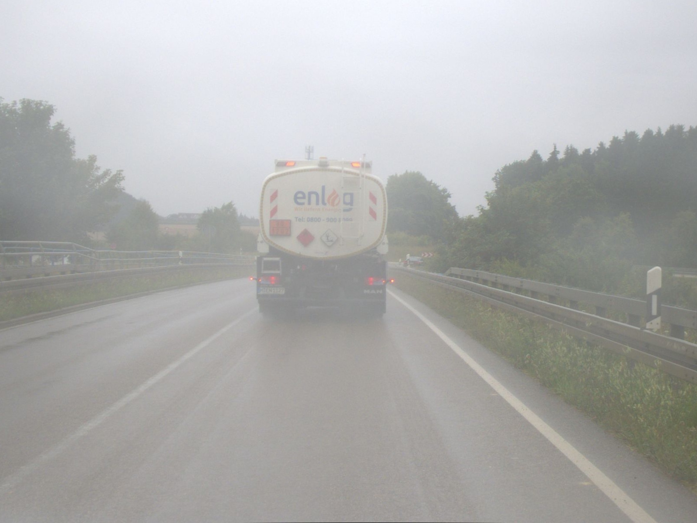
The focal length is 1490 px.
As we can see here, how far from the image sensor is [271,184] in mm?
27246

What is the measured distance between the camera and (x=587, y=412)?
13.0m

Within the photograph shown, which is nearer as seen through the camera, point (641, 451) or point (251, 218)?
point (641, 451)

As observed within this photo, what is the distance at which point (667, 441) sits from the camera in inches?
406

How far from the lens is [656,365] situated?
1291 centimetres

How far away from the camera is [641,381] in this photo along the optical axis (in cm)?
1296

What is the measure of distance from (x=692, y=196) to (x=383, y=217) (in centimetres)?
1458

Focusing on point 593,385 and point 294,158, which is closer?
point 593,385

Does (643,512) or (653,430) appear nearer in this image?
(643,512)

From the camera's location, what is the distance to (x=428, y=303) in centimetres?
2735

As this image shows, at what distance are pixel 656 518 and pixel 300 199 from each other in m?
19.3

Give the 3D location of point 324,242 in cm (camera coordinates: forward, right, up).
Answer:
(2734, -44, 35)

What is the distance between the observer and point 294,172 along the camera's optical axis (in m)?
27.5

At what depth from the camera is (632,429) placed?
1160cm

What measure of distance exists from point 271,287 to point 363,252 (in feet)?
6.00

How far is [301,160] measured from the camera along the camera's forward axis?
90.0ft

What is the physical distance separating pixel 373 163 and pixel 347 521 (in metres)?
19.7

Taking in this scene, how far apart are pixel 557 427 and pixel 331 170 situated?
51.5 feet

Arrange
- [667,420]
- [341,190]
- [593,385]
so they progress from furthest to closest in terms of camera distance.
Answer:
[341,190] → [593,385] → [667,420]

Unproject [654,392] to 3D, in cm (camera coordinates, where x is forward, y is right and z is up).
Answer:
(1237, 254, -108)

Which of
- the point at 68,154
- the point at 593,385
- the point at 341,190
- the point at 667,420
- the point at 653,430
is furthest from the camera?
the point at 68,154

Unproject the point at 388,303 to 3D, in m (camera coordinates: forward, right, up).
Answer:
(27.30, 0.74, -0.76)

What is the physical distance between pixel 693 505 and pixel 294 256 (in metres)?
19.1
